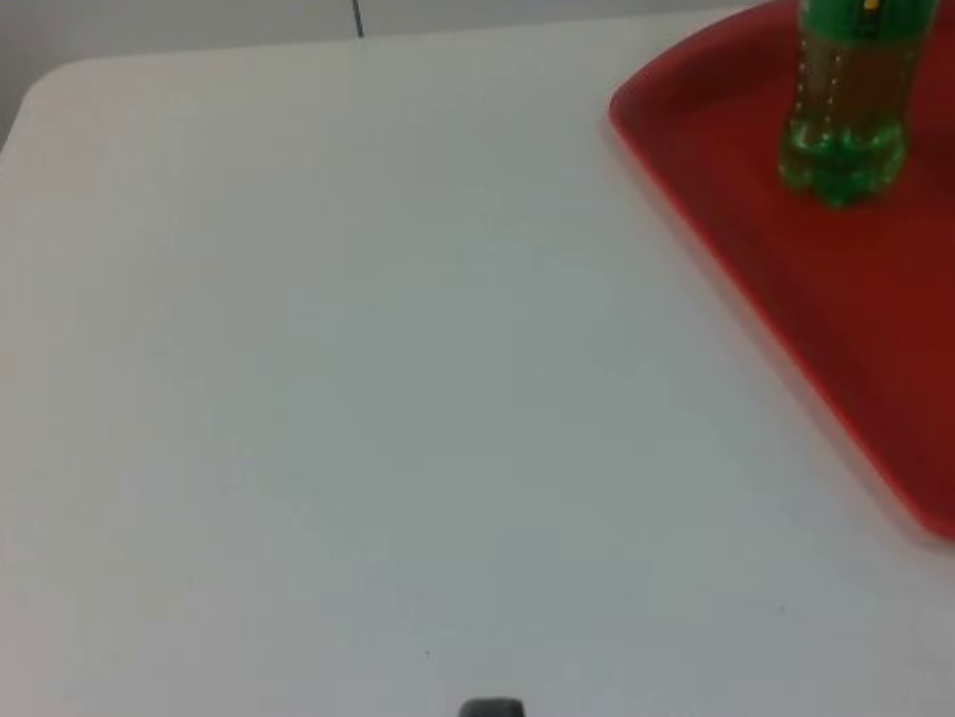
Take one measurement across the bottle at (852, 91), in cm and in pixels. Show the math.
Real size ≈ 5.2 cm
Opposite edges: (797, 84), (907, 99)
Apparent size = √((907 − 797)² + (99 − 84)²) = 111 px
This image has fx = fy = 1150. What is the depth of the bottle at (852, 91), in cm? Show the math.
Depth = focal length × real size / apparent size = 1150 × 5.2 / 111 = 53.9 cm
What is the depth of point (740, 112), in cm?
65.8
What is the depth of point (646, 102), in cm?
65.2
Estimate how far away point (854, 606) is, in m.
0.45
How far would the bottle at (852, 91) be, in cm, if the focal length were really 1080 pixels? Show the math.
Depth = focal length × real size / apparent size = 1080 × 5.2 / 111 = 50.6 cm
